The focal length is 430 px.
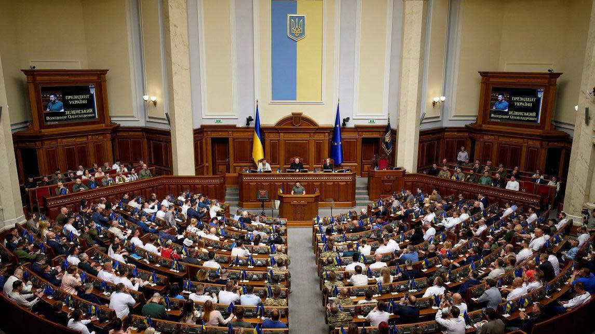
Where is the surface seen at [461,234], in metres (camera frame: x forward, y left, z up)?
(11.08, -4.24, -1.75)

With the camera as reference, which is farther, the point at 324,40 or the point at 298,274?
the point at 324,40

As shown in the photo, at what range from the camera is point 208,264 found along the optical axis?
32.8ft

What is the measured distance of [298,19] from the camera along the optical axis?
62.1 feet

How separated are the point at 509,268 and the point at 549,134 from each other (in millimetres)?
10456

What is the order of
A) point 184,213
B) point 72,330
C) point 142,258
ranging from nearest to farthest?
point 72,330 < point 142,258 < point 184,213

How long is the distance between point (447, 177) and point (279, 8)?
10207 mm

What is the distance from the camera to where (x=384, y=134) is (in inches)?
773

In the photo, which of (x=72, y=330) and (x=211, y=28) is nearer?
(x=72, y=330)

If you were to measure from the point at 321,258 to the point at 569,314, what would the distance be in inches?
212

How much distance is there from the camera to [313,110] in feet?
64.6

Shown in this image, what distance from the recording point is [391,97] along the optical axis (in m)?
19.5

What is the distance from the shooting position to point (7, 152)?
12.4 m

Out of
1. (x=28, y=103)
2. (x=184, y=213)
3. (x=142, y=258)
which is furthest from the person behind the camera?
(x=28, y=103)

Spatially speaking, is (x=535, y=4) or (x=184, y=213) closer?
(x=184, y=213)

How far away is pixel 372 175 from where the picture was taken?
17.6 metres

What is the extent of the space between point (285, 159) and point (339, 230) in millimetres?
7292

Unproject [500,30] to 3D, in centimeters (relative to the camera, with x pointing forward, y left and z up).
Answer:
(1969, -931, 624)

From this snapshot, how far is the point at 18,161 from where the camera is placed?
16.7m

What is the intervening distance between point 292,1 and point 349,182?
27.6 feet

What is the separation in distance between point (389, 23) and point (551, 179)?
30.1 feet

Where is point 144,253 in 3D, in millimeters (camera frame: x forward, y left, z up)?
(10414, 3718, -2095)

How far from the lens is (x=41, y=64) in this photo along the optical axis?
18.1m
